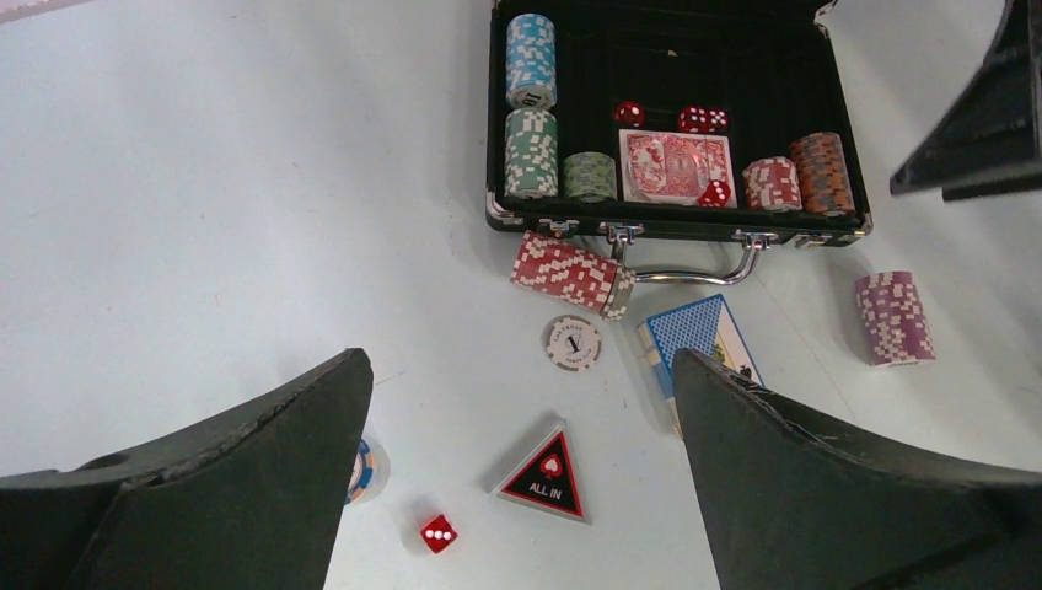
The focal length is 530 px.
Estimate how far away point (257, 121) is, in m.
0.412
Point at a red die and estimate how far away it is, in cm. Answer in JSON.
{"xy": [438, 532], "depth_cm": 32.1}
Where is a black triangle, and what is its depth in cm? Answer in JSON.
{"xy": [547, 467], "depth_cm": 35.0}
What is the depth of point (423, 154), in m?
0.420
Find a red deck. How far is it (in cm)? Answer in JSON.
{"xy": [664, 154], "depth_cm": 40.8}
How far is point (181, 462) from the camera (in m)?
0.071
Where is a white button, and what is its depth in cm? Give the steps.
Pixel: (573, 342)
Edge pixels: (546, 342), (600, 342)
Span in the image = 600 − 546 = 54 px
Actual span ≈ 3.9 cm
Distance = focal length × actual span / span in the image = 530 × 3.9 / 54 = 38.3 cm
